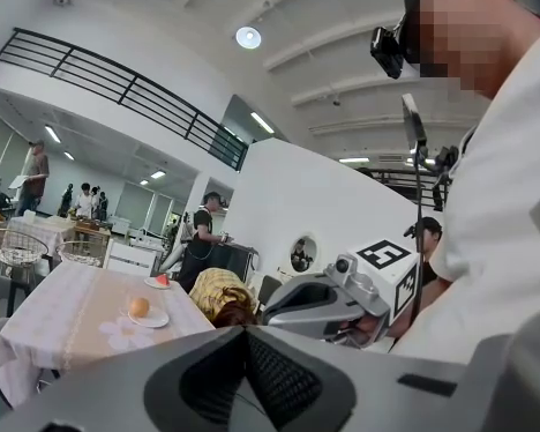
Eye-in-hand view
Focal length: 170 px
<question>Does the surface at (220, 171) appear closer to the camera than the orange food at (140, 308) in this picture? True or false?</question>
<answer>false</answer>
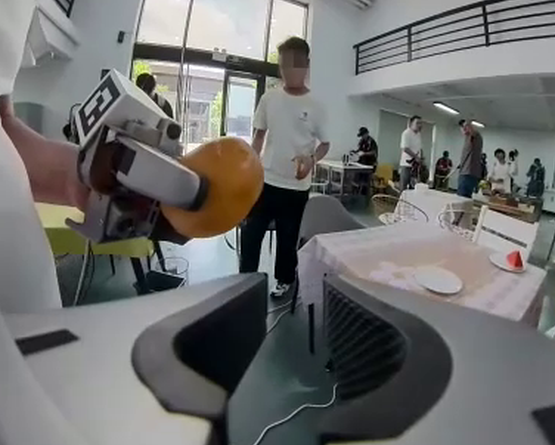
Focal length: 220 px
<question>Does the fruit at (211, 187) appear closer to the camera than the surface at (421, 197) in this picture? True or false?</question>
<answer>true</answer>
